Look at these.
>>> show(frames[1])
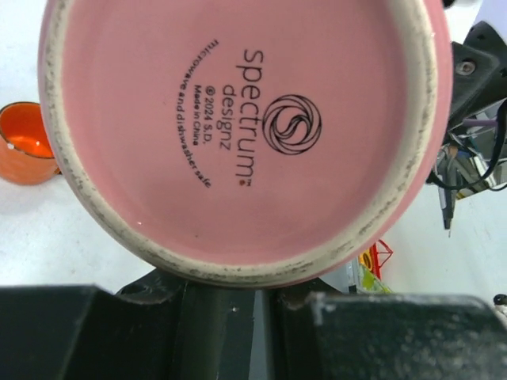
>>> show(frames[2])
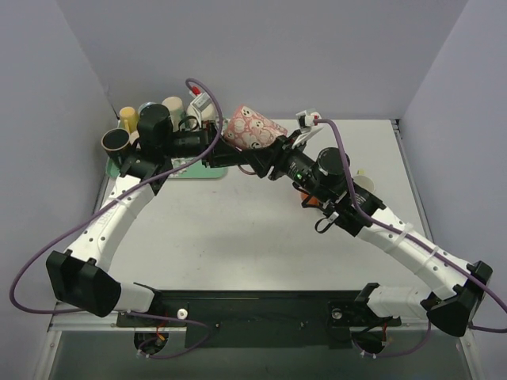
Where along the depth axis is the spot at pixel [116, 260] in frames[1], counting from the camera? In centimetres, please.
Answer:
Around 48.4 cm.
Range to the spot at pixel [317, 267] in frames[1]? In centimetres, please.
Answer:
Around 7.4 cm.
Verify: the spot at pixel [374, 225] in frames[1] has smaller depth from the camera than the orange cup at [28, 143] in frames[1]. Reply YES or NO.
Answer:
YES.
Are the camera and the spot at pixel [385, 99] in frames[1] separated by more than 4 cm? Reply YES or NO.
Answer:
YES.
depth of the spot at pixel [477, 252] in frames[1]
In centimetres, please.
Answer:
Around 220.1 cm.
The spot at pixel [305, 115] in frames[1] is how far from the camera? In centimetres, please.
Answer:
Around 7.0 cm.
